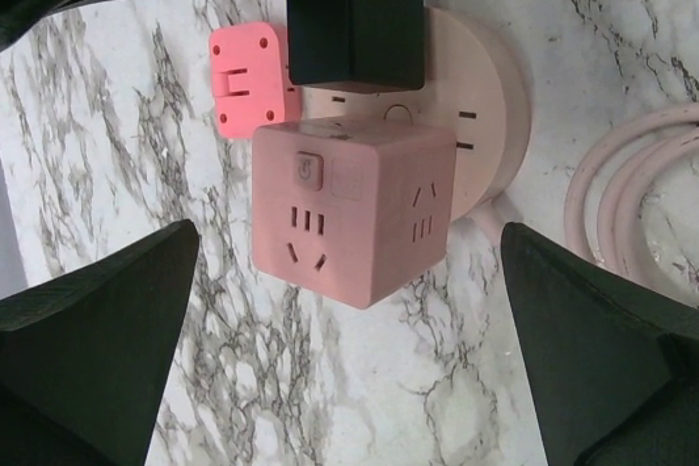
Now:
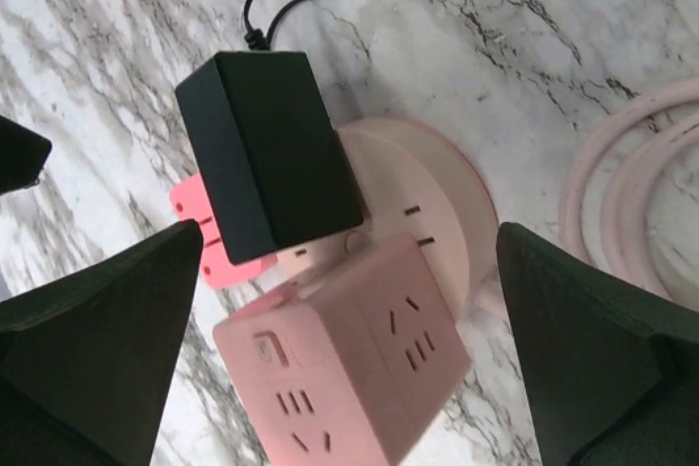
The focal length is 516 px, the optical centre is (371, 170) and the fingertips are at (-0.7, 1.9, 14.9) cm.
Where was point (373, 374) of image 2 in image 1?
[389, 229]
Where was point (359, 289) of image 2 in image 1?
[410, 158]
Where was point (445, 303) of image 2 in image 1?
[451, 203]
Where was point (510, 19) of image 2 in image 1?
out of view
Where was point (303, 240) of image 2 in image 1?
[372, 81]
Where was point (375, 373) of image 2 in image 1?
[391, 229]
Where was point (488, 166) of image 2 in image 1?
[537, 100]
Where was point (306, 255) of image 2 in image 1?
[342, 104]
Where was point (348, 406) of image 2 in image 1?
[359, 243]
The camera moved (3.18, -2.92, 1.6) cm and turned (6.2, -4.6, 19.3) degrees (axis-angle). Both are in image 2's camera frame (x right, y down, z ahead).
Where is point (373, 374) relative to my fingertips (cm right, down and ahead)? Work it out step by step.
Same point in image 1: (389, 229)
Lens distortion: small
With the camera's turn undone = (389, 229) rotated by (-6.2, 4.6, -19.3) degrees = (459, 270)
Parallax in y = 270 - 374 = -104 px
Pixels from centre = 270 - 170 = 100 px
Depth = (focal length * move down - pixels from centre * move ahead) / parallax = (516 * (-2.92) - 100 * 1.6) / (-104) = (-1506.72 - 160) / (-104) = -1666.72 / (-104) = 16.0 cm
Right of the camera = (x - centre x) * depth / focal length = (373 - 371) * 16.0 / 516 = 0.1 cm
Down from the camera = (y - centre y) * depth / focal length = (374 - 170) * 16.0 / 516 = 6.3 cm
Offset = (right, down, depth) - fingertips = (0.1, 6.3, 16.0) - (-0.7, 1.9, 14.9) = (0.8, 4.4, 1.1) cm
Between the fingers? no
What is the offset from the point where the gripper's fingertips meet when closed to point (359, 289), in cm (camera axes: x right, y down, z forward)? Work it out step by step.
Same point in image 1: (410, 158)
Lens distortion: small
With the camera's turn undone = (410, 158) rotated by (-6.2, 4.6, -19.3) degrees = (455, 194)
Parallax in x = 455 - 359 = 96 px
Pixels from centre = 455 - 371 = 84 px
Depth = (focal length * move right - pixels from centre * move ahead) / parallax = (516 * 3.18 - 84 * 1.6) / 96 = (1640.88 - 134.4) / 96 = 1506.48 / 96 = 15.7 cm
Right of the camera = (x - centre x) * depth / focal length = (359 - 371) * 15.7 / 516 = -0.4 cm
Down from the camera = (y - centre y) * depth / focal length = (289 - 170) * 15.7 / 516 = 3.6 cm
Offset = (right, down, depth) - fingertips = (-0.4, 3.6, 15.7) - (-0.7, 1.9, 14.9) = (0.3, 1.7, 0.8) cm
Between the fingers? maybe
